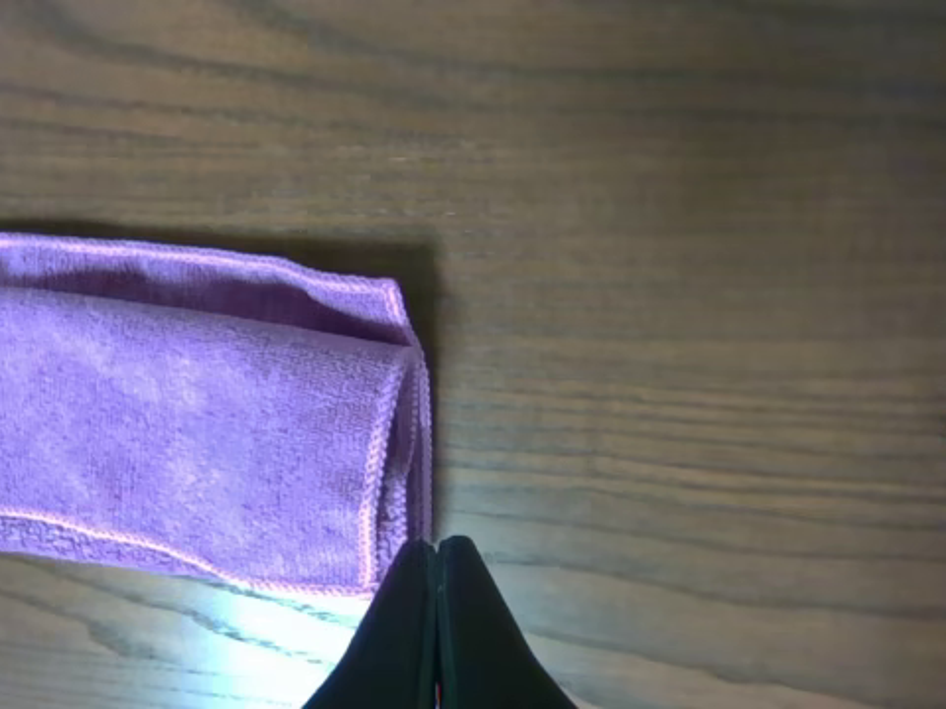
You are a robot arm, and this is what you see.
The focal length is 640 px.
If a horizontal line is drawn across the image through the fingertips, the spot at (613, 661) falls below it.
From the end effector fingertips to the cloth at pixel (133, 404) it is 150 mm.
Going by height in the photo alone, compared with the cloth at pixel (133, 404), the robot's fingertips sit lower.
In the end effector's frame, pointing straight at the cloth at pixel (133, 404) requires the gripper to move down.
